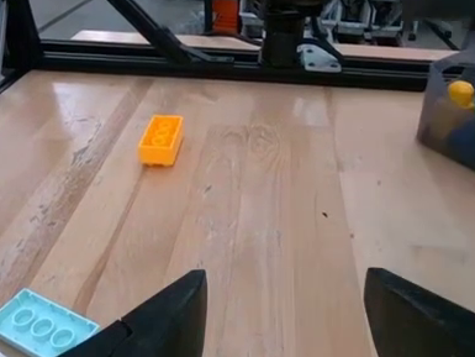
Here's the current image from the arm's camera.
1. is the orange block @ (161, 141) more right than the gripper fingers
Nope
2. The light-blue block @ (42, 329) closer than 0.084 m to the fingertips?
Nope
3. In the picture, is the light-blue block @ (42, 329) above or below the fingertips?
Below
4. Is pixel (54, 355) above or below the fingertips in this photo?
Below
